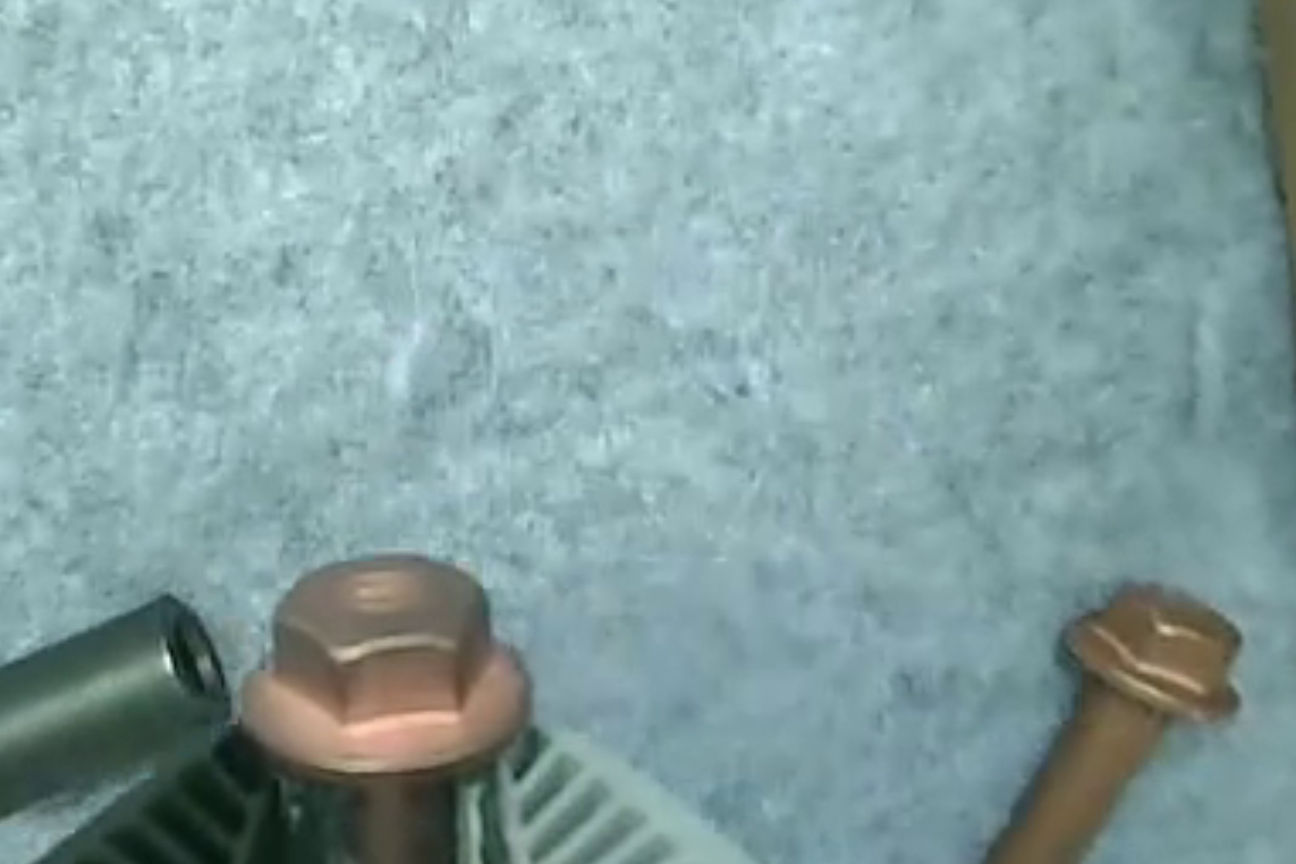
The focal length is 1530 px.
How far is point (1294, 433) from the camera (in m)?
0.18
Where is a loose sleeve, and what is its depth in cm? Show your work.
Location: (69, 709)
Opposite edges: (41, 647), (101, 784)
Size in the image = sqrt((101 - 41)^2 + (784 - 647)^2) = 150 px
Actual size ≈ 1.8 cm
Distance from the camera = focal length * actual size / size in the image = 1530 * 1.8 / 150 = 18.4 cm
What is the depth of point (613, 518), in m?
0.18
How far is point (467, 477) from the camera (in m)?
0.18
